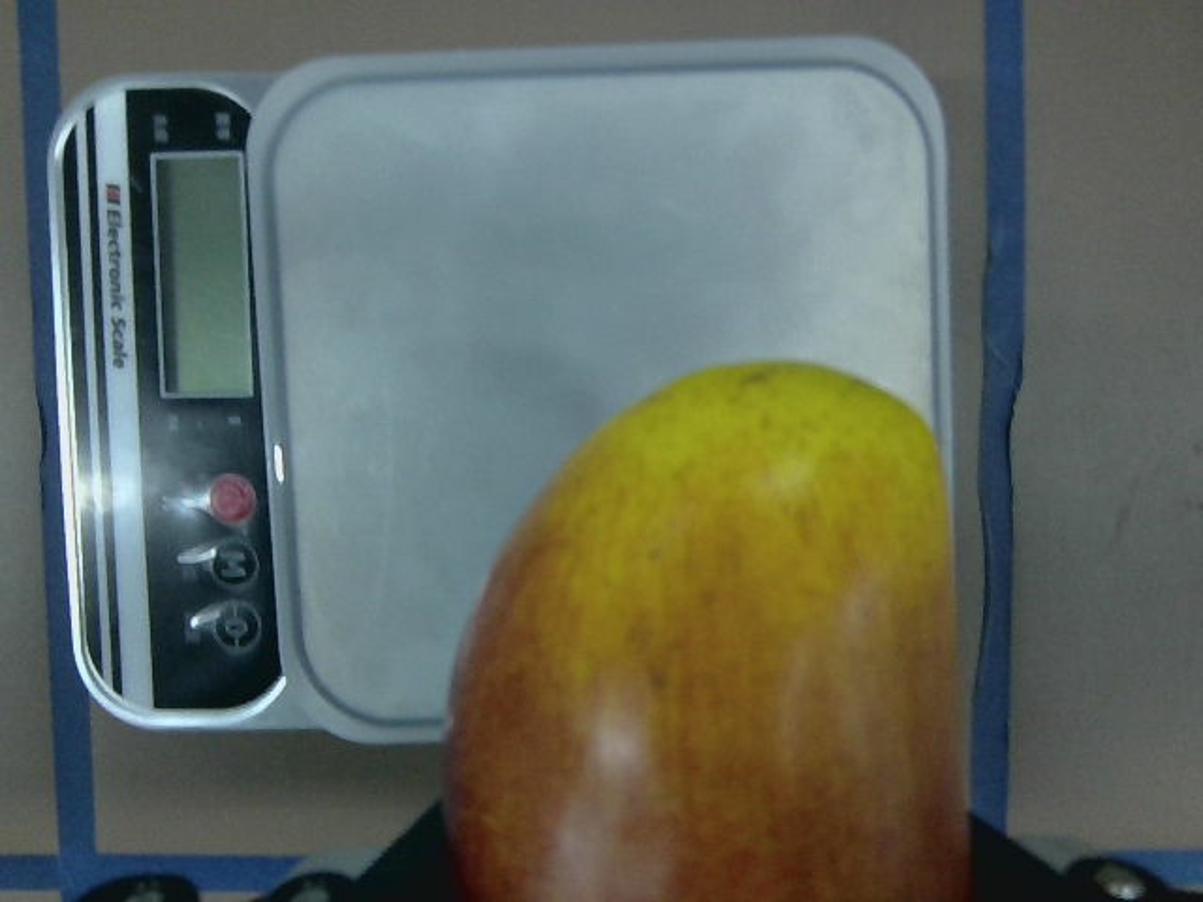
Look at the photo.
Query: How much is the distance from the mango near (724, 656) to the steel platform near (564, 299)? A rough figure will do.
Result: 4 inches.
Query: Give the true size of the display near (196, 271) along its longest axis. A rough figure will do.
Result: 2 inches.
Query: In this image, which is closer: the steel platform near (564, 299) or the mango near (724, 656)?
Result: The mango.
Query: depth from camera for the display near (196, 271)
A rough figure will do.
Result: 8 inches.
